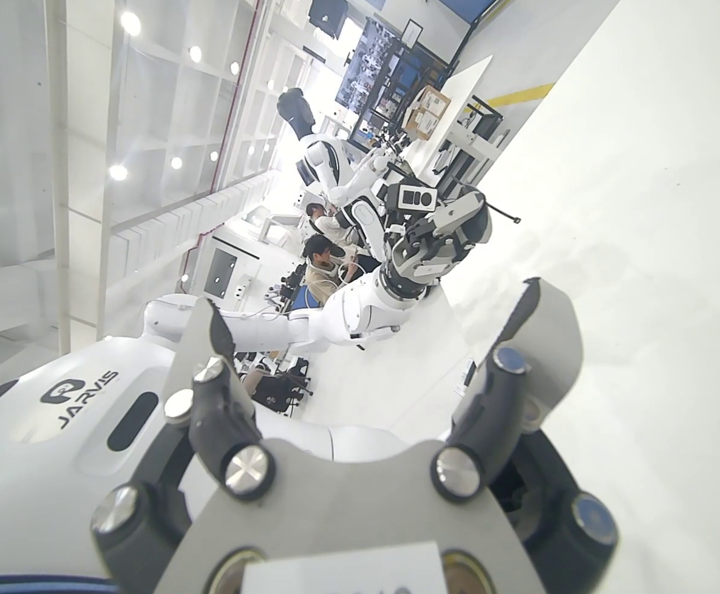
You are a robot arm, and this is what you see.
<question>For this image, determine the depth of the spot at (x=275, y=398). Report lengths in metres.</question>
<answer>3.262 m or so.</answer>
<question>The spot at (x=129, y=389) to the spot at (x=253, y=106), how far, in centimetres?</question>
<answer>Just about 544.6 cm.</answer>
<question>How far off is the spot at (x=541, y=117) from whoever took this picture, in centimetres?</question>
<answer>44.5 cm from the camera.</answer>
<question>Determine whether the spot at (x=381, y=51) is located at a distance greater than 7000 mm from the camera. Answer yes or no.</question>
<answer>No</answer>
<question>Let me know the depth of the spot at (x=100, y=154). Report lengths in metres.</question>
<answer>Roughly 2.582 m from the viewpoint.</answer>
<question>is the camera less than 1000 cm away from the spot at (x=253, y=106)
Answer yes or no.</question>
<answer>Yes</answer>
